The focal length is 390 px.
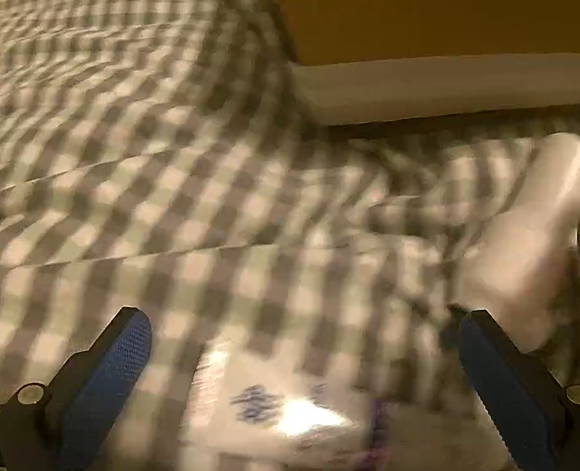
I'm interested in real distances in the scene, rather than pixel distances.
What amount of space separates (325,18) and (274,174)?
7.4 cm

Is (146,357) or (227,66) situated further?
(227,66)

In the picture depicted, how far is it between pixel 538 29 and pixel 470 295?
11.6 centimetres

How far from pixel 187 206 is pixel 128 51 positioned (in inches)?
5.14

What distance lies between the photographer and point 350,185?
0.19 metres

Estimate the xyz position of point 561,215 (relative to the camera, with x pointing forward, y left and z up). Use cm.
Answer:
(14.3, -12.0, 0.6)

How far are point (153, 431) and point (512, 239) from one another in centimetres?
14.9

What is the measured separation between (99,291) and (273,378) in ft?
0.20

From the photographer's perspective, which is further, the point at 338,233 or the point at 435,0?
the point at 338,233

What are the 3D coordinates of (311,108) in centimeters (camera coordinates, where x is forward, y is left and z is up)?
(19.1, -1.1, 6.4)

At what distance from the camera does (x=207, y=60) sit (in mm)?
218

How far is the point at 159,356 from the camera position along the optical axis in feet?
0.36

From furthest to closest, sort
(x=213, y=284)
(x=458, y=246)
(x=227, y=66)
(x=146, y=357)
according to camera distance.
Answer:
(x=227, y=66), (x=458, y=246), (x=213, y=284), (x=146, y=357)

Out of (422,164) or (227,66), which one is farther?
(227,66)

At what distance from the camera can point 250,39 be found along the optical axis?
23.7 centimetres

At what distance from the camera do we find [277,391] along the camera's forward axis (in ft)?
0.36

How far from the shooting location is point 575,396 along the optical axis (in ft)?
0.20

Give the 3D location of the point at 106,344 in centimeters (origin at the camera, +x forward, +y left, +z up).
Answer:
(8.8, 4.5, -2.8)

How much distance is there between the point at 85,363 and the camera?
0.264ft

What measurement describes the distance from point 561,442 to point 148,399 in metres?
0.10

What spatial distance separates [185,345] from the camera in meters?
0.11

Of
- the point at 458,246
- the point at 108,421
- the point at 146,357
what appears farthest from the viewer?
the point at 458,246

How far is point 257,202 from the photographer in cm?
15.8
